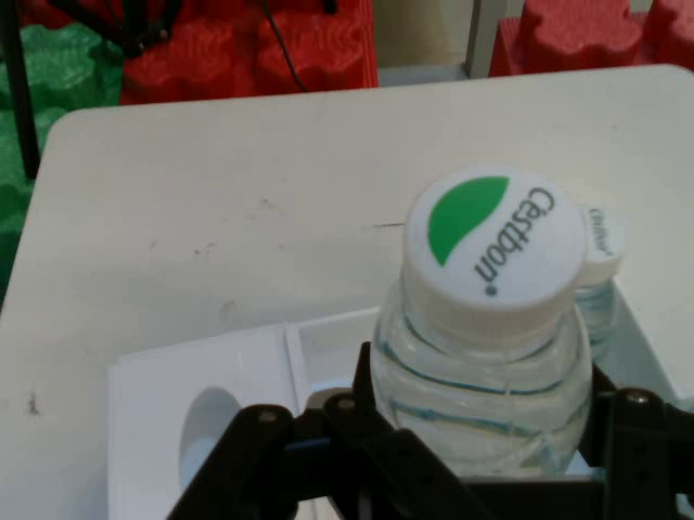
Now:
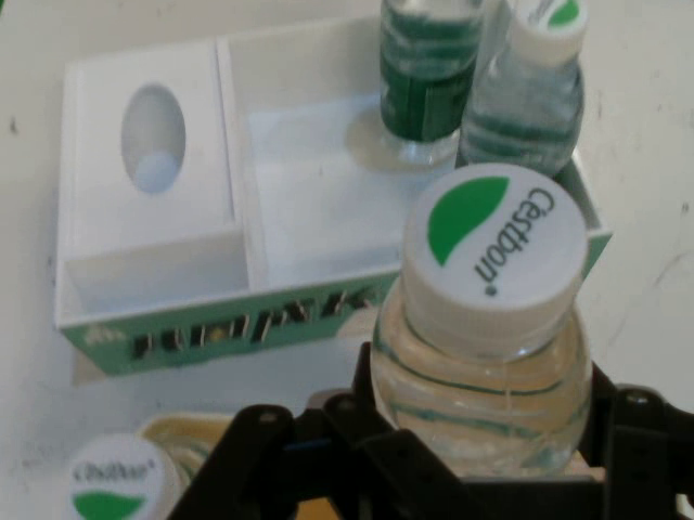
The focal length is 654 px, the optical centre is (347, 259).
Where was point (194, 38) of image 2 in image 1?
[238, 287]
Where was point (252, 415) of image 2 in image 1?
on the gripper
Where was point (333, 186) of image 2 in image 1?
hidden
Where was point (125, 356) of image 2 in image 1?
out of view
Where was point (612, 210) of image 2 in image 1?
out of view
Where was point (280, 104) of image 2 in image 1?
[345, 375]
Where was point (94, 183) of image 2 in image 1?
out of view
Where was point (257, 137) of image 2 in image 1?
hidden
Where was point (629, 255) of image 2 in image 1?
out of view
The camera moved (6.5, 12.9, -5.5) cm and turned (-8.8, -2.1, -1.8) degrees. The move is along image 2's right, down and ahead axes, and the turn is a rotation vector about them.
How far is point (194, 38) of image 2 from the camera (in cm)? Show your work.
Match in image 1: (238, 287)
Lens distortion: small
Without the rotation = (238, 287) rotated by (8.8, 2.1, 1.8) degrees = (263, 183)
Disparity in y = 183 − 38 = 145 px
Pixels from centre = 183 − 259 = -76 px
Depth = (focal length × move down − pixels from centre × move ahead) / disparity = (654 × 12.9 − (-76) × (-5.5)) / 145 = (8436.6 − 418) / 145 = 8018.6 / 145 = 55.3 cm
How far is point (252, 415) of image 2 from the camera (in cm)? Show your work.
Match in image 1: it moves with the camera, so can't triangulate
Depth by eye ≈ 13.2 cm
